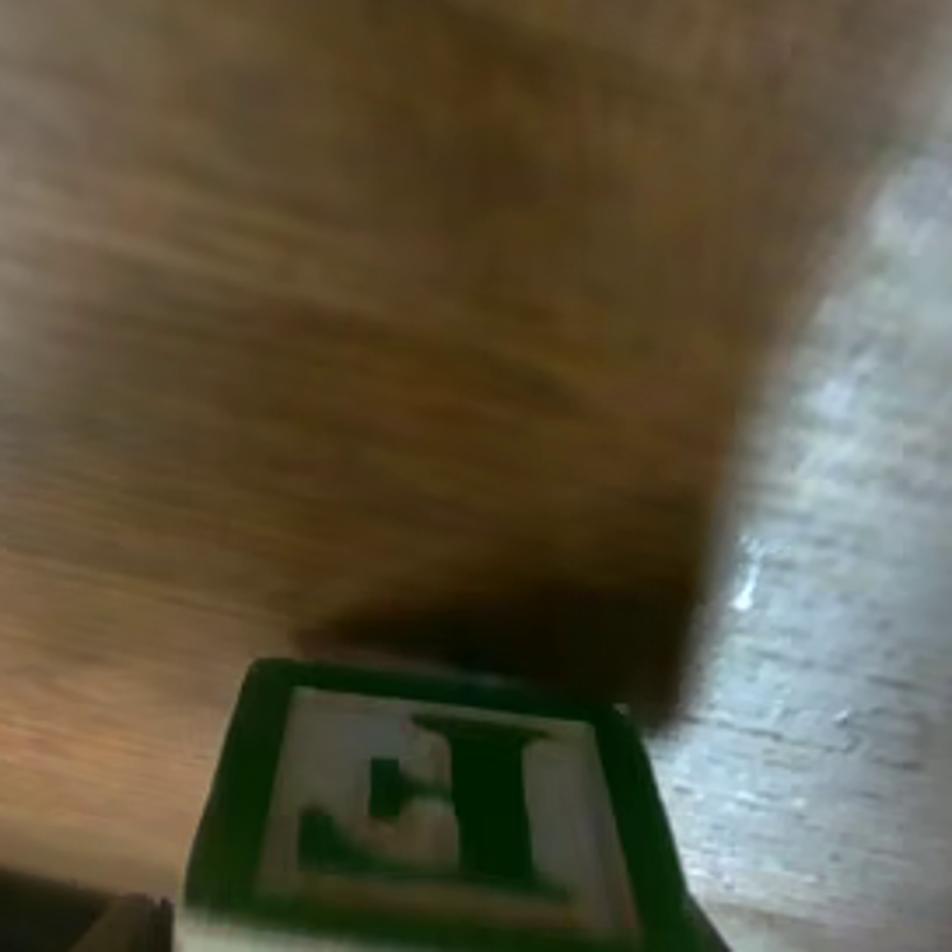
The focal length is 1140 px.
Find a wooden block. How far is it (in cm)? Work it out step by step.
Position in the image: (439, 946)
Edge pixels: (180, 918), (701, 934)
Span in pixels = sqrt((701 - 180)^2 + (934 - 918)^2) = 521 px
Actual span ≈ 3.0 cm
Depth = focal length * actual span / span in pixels = 1140 * 3.0 / 521 = 6.6 cm
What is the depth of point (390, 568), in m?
0.080
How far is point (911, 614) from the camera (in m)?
0.074
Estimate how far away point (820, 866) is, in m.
0.107
